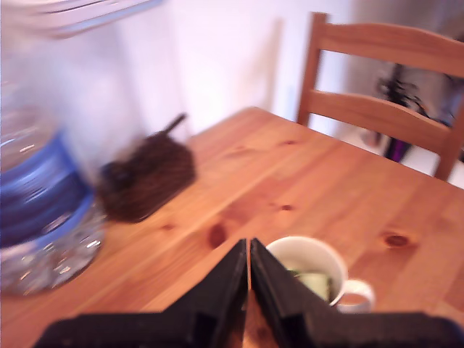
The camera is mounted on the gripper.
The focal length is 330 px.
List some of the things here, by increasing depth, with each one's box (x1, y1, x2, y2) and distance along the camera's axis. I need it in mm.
green object: [297, 273, 330, 302], 311 mm
large clear water bottle: [0, 59, 104, 294], 337 mm
white mug: [267, 236, 375, 313], 340 mm
wooden chair: [297, 13, 464, 181], 548 mm

